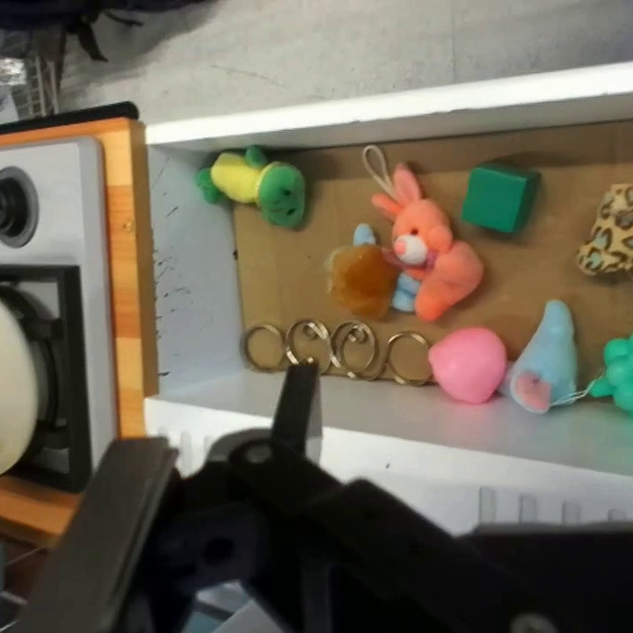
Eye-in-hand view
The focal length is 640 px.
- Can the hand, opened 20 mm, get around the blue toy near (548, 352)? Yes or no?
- No
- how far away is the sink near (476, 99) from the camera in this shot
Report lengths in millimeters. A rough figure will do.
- 287 mm
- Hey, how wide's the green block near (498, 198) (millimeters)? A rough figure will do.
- 35 mm
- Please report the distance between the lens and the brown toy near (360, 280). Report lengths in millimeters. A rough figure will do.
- 388 mm
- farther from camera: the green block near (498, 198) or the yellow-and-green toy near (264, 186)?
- The yellow-and-green toy
